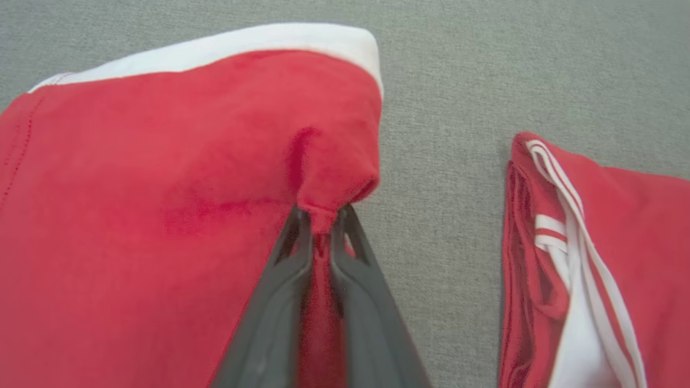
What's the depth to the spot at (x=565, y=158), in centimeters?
18.4 centimeters.
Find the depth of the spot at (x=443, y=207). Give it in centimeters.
19.4 centimeters.
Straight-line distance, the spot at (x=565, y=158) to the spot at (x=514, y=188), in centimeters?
2.9 centimeters.
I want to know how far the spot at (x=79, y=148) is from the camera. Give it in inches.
5.8 inches.
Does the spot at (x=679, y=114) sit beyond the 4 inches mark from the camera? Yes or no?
Yes.
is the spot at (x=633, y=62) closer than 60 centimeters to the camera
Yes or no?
Yes.
